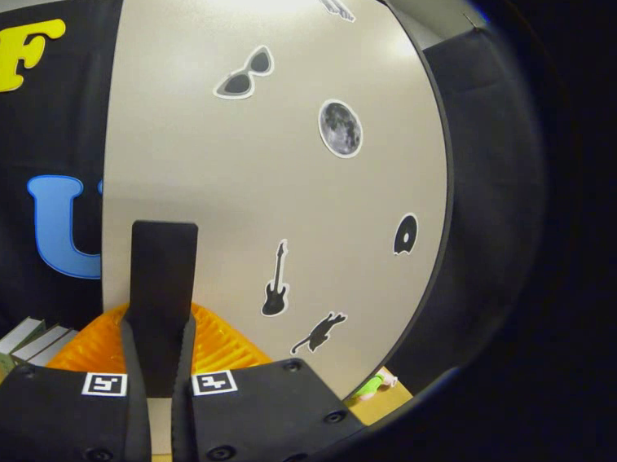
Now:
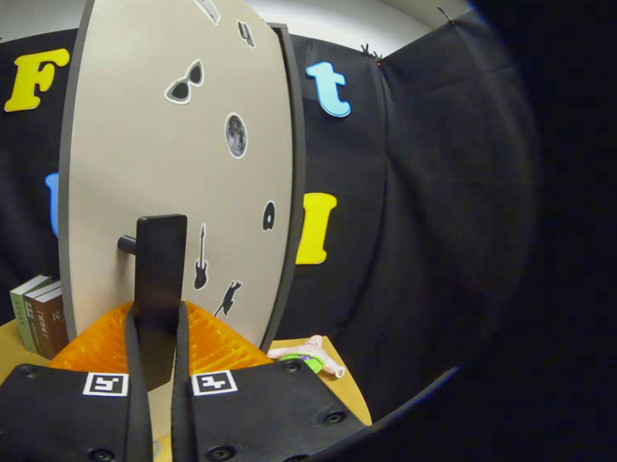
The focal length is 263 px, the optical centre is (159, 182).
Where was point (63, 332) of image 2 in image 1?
hidden
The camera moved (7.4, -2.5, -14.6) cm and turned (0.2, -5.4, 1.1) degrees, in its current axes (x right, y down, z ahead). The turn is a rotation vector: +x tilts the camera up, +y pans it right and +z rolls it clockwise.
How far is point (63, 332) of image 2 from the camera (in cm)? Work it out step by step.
Same point in image 1: hidden, so can't triangulate
Depth by eye ≈ 48.8 cm
